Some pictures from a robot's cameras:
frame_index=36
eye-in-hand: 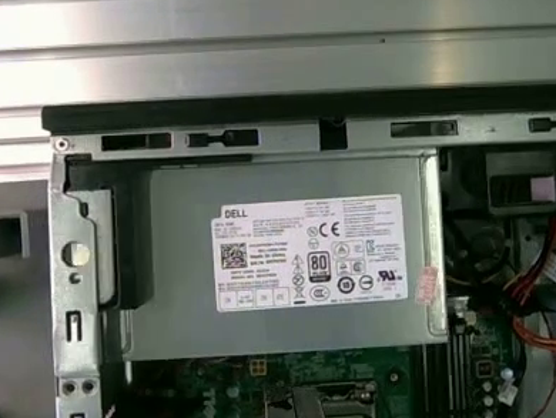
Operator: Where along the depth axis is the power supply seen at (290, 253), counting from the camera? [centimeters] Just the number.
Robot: 22.8
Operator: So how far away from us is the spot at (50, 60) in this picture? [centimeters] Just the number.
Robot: 37.6
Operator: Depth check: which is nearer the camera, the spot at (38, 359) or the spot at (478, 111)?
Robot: spot at (478, 111)
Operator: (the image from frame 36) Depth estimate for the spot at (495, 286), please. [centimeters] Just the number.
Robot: 37.1
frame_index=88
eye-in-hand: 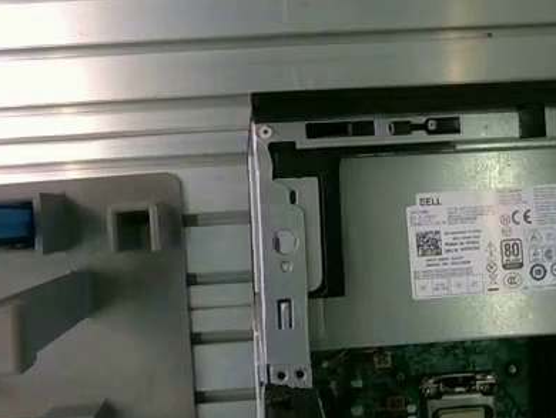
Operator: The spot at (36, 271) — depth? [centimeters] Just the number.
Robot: 36.7
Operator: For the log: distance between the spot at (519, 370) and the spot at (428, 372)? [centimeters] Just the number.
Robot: 6.0
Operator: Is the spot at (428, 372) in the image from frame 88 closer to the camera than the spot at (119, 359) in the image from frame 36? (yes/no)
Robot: No.
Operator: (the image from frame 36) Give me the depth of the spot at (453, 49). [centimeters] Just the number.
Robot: 39.1
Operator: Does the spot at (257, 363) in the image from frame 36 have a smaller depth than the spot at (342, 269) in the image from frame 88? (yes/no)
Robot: No.
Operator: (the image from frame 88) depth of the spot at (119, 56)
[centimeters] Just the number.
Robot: 37.6
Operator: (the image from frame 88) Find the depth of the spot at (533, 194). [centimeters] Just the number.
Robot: 23.2
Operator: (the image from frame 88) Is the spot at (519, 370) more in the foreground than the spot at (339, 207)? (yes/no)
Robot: No.
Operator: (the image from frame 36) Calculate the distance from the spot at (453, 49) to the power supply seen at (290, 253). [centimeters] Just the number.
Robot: 23.9
